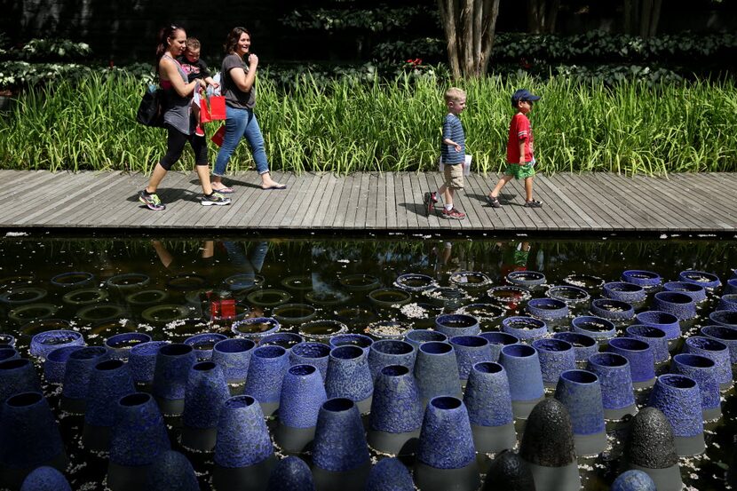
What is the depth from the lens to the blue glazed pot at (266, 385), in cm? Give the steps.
Edge pixels: (282, 347), (265, 416)
True size across the line of sight ≈ 35.1 cm
Size in pixels = √((282 − 265)² + (416 − 347)²) = 71 px
Focal length ≈ 780 px
Depth = focal length × true size / size in pixels = 780 × 35.1 / 71 = 385.6 cm
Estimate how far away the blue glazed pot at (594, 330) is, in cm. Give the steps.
Edge pixels: (572, 319), (615, 336)
True size across the line of sight ≈ 28.8 cm
Size in pixels = √((615 − 572)² + (336 − 319)²) = 46 px
Depth = focal length × true size / size in pixels = 780 × 28.8 / 46 = 488.3 cm
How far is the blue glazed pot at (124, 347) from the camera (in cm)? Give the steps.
Edge pixels: (110, 357), (143, 333)
True size across the line of sight ≈ 24.7 cm
Size in pixels = √((143 − 110)² + (357 − 333)²) = 41 px
Depth = focal length × true size / size in pixels = 780 × 24.7 / 41 = 469.9 cm
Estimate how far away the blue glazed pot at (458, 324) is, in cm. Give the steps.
Edge pixels: (435, 326), (479, 323)
True size across the line of sight ≈ 26.3 cm
Size in pixels = √((479 − 435)² + (326 − 323)²) = 44 px
Depth = focal length × true size / size in pixels = 780 × 26.3 / 44 = 466.2 cm
